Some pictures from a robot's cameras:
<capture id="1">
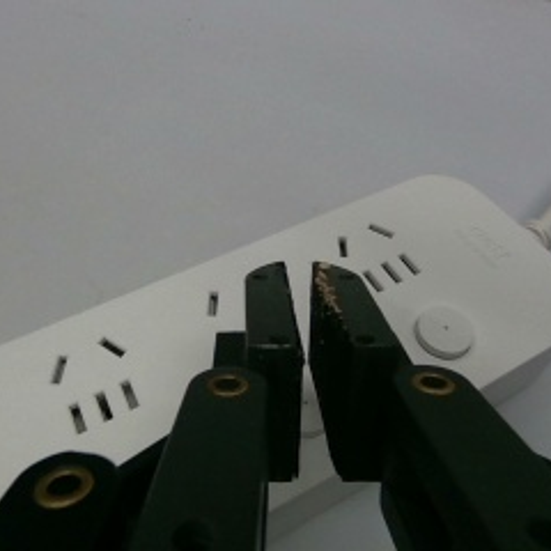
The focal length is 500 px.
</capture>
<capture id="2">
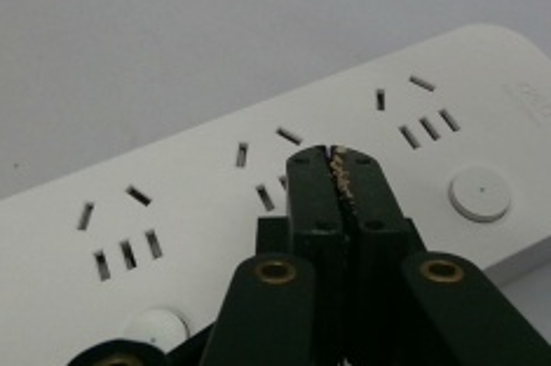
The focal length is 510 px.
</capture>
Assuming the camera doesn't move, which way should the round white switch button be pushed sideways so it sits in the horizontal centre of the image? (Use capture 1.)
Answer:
left
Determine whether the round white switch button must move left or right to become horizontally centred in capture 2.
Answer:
left
